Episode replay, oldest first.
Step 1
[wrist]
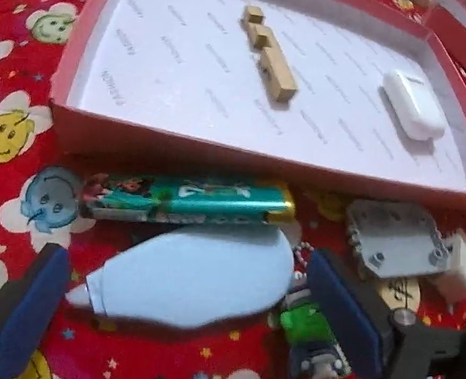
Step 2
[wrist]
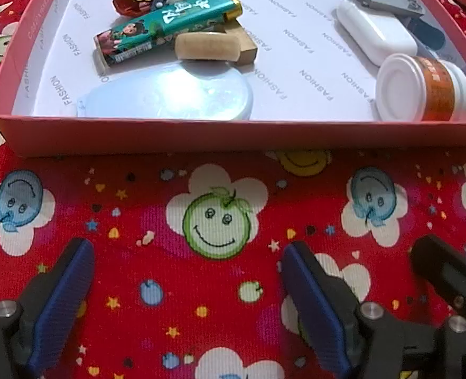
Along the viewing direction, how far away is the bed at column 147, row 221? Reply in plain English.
Seen from the camera, the bed at column 147, row 221 lies at a depth of 12.3cm.

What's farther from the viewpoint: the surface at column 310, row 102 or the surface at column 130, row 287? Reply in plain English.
When the surface at column 310, row 102 and the surface at column 130, row 287 are compared by camera distance, the farther is the surface at column 310, row 102.

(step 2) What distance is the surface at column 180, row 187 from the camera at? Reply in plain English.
In camera coordinates, the surface at column 180, row 187 has a depth of 13.1cm.

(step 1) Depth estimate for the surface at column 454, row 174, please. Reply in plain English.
The distance between the lens and the surface at column 454, row 174 is 20.6cm.

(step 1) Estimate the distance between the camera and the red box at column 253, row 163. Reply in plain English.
The z-distance from the camera to the red box at column 253, row 163 is 12.1cm.

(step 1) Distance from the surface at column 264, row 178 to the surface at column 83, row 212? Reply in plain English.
Measured point to point, the surface at column 83, row 212 and the surface at column 264, row 178 are 7.1cm apart.

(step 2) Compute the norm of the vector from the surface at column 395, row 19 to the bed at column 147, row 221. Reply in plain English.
The actual distance between the surface at column 395, row 19 and the bed at column 147, row 221 is close to 19.5cm.

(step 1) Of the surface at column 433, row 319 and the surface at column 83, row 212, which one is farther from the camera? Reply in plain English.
Between the surface at column 83, row 212 and the surface at column 433, row 319, the greater distance from the camera belongs to the surface at column 433, row 319.

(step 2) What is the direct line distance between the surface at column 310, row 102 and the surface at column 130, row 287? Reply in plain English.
The distance from the surface at column 310, row 102 to the surface at column 130, row 287 is 12.0cm.

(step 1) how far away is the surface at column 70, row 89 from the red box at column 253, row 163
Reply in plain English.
The actual distance between the red box at column 253, row 163 and the surface at column 70, row 89 is close to 8.0cm.

